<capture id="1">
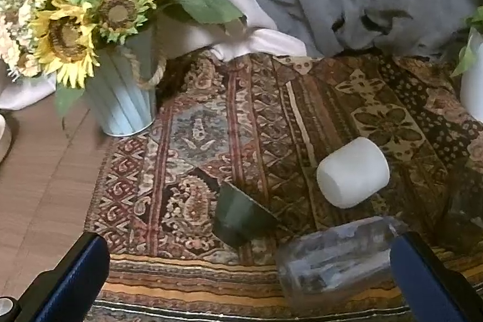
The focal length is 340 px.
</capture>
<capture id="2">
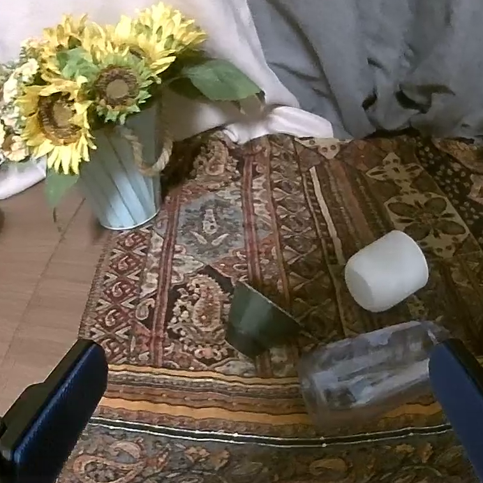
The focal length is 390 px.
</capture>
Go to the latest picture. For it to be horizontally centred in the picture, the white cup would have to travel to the left.
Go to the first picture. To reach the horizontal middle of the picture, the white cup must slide left.
